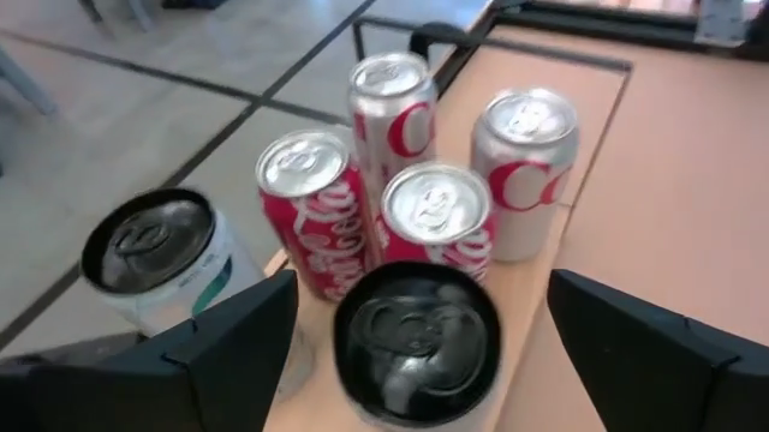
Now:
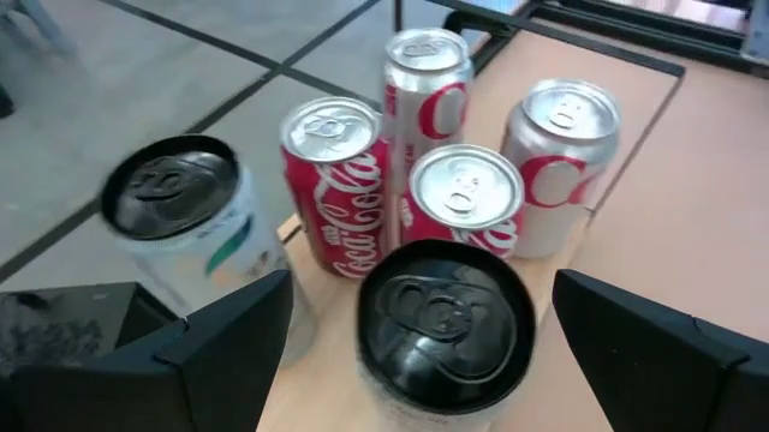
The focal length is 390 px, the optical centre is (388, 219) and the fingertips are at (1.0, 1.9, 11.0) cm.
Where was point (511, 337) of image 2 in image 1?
[481, 346]
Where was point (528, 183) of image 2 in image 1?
[497, 190]
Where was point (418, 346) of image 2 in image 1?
[395, 365]
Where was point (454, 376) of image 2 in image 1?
[431, 389]
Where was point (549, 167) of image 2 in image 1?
[516, 172]
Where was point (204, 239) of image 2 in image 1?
[186, 286]
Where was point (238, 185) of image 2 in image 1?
[213, 231]
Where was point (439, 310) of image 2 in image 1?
[411, 328]
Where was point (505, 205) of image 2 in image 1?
[474, 216]
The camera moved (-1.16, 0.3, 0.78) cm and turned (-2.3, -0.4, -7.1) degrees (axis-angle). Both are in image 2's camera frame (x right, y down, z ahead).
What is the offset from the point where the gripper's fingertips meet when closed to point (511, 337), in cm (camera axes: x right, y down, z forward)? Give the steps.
Same point in image 1: (481, 346)
Lens distortion: small
With the camera's turn undone = (481, 346) rotated by (2.3, 0.4, 7.1) degrees = (467, 340)
Shift in x = 467 − 511 = -44 px
Pixels from centre = 467 − 388 = 79 px
Depth = (focal length × move right − pixels from centre × move ahead) ÷ shift = (390 × (-1.16) − 79 × 0.78) ÷ (-44) = (-452.4 − 61.62) ÷ (-44) = -514.02 ÷ (-44) = 11.7 cm
Right of the camera = (x − centre x) × depth ÷ focal length = (511 − 388) × 11.7 ÷ 390 = 3.7 cm
Down from the camera = (y − centre y) × depth ÷ focal length = (337 − 219) × 11.7 ÷ 390 = 3.5 cm
Offset = (right, down, depth) − fingertips = (3.7, 3.5, 11.7) − (1.0, 1.9, 11.0) = (2.7, 1.6, 0.7) cm
Would the fingertips close on that exact spot? no
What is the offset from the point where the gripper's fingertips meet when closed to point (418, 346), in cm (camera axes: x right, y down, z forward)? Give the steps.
Same point in image 1: (395, 365)
Lens distortion: small
With the camera's turn undone = (395, 365) rotated by (2.3, 0.4, 7.1) degrees = (381, 347)
Shift in x = 381 − 418 = -37 px
Pixels from centre = 381 − 388 = -7 px
Depth = (focal length × move right − pixels from centre × move ahead) ÷ shift = (390 × (-1.16) − (-7) × 0.78) ÷ (-37) = (-452.4 − (-5.46)) ÷ (-37) = -446.94 ÷ (-37) = 12.1 cm
Right of the camera = (x − centre x) × depth ÷ focal length = (418 − 388) × 12.1 ÷ 390 = 0.9 cm
Down from the camera = (y − centre y) × depth ÷ focal length = (346 − 219) × 12.1 ÷ 390 = 3.9 cm
Offset = (right, down, depth) − fingertips = (0.9, 3.9, 12.1) − (1.0, 1.9, 11.0) = (-0.1, 2.0, 1.1) cm
Would the fingertips close on that exact spot? no
